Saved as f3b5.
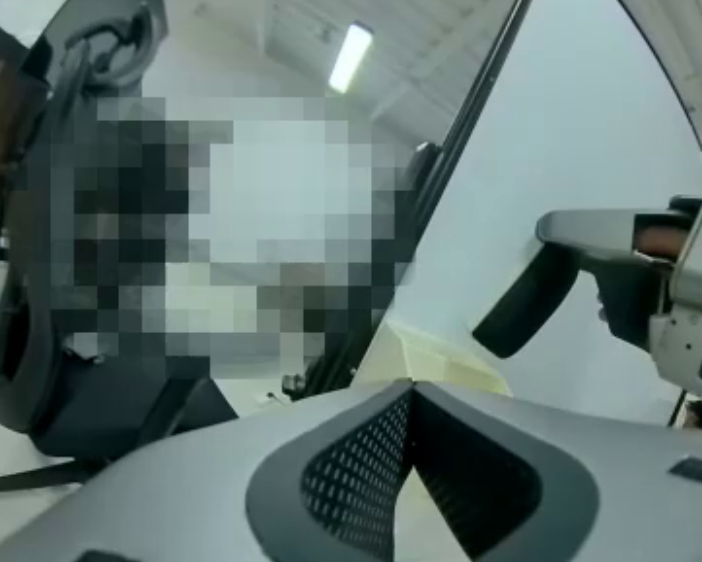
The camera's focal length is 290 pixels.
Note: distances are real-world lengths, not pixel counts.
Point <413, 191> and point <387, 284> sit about 13.1 cm from each other.
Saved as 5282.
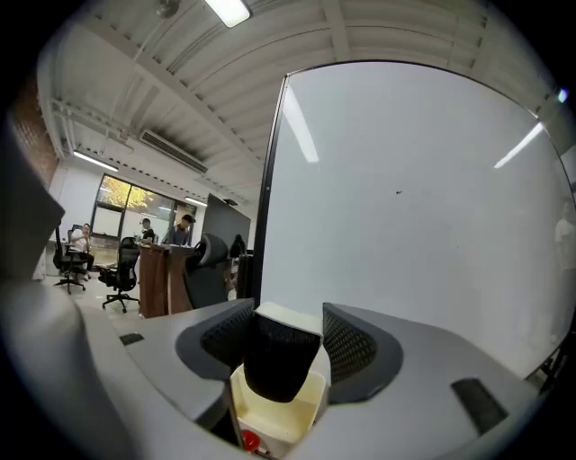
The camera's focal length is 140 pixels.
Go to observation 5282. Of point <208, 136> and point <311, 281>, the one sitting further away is point <208, 136>.
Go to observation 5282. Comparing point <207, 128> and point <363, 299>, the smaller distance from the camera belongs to point <363, 299>.
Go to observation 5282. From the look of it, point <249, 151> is 238.6 cm from the camera.
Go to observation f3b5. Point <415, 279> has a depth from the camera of 38.4 cm.
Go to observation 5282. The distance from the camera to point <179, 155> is 194.0 cm.
